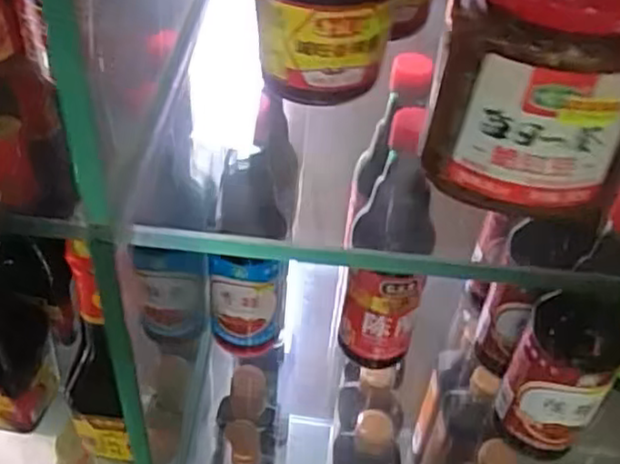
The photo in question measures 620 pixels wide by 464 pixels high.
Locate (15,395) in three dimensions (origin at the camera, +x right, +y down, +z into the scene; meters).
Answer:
(-0.216, 0.121, 0.504)

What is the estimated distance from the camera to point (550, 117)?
10.30 inches

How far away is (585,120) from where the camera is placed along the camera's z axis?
26.2cm

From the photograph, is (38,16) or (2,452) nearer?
(38,16)

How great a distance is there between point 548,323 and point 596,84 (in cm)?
27.7

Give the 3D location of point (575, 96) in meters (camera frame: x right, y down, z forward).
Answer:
(0.092, -0.048, 0.254)

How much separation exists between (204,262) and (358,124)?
176 millimetres

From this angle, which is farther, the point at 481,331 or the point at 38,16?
the point at 481,331

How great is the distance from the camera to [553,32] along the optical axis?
0.24 m

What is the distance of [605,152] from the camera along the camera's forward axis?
27.3 cm

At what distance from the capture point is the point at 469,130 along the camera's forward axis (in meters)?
0.28

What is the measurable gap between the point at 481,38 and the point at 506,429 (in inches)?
15.11

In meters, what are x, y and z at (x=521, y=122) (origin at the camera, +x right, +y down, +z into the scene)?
(0.077, -0.041, 0.265)

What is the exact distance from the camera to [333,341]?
2.752 ft

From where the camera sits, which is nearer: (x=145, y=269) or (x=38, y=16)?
(x=38, y=16)

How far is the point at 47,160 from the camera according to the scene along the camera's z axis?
47.9 cm

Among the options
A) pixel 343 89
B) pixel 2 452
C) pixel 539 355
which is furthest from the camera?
pixel 2 452

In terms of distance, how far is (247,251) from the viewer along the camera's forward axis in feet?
0.94

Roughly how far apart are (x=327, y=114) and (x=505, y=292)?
0.20 metres

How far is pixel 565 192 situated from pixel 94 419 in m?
0.35

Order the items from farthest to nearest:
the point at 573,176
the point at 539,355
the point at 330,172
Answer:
the point at 330,172 > the point at 539,355 > the point at 573,176

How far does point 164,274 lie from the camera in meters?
0.55

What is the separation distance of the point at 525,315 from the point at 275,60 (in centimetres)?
32.0
